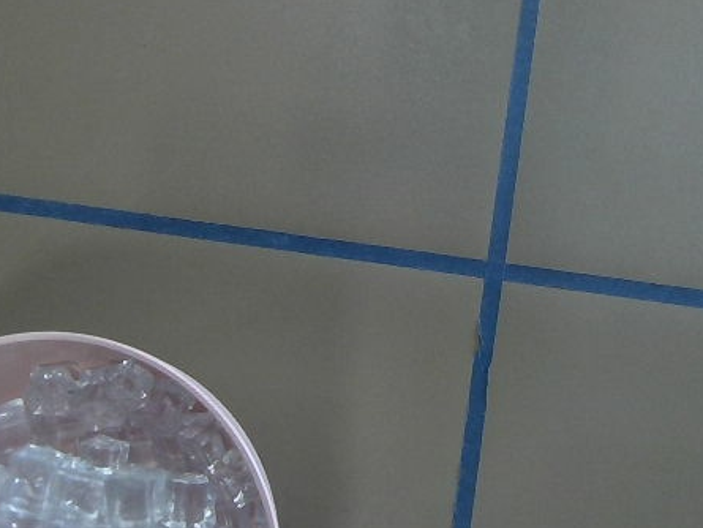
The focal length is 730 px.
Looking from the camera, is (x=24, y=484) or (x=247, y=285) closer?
(x=24, y=484)

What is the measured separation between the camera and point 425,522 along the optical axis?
0.40 m

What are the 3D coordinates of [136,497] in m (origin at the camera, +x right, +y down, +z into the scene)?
(-0.100, 0.109, 0.352)

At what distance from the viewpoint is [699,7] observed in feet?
1.33

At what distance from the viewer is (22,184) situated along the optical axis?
426 mm

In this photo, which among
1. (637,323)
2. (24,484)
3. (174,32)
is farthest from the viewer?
(174,32)

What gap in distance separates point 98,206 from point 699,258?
33.9cm

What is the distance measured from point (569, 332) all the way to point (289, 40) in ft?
0.75

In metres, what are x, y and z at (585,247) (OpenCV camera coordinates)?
(0.130, -0.009, 0.402)

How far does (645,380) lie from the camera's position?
0.40 metres

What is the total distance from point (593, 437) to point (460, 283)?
109mm

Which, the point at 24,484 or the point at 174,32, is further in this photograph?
the point at 174,32

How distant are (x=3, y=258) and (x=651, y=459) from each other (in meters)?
0.38

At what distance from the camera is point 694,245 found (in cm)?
39.8

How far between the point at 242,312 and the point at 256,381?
39mm

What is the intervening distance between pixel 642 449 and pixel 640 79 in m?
0.21

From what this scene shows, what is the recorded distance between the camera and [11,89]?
430 mm

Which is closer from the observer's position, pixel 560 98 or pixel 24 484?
pixel 24 484

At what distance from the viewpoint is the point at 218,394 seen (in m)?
0.41

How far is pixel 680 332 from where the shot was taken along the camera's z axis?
0.40m

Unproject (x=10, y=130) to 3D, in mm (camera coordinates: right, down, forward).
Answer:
(-197, -77, 429)

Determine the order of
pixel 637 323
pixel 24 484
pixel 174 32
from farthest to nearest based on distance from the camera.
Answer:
pixel 174 32 > pixel 637 323 > pixel 24 484

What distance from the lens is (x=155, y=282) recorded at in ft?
1.37
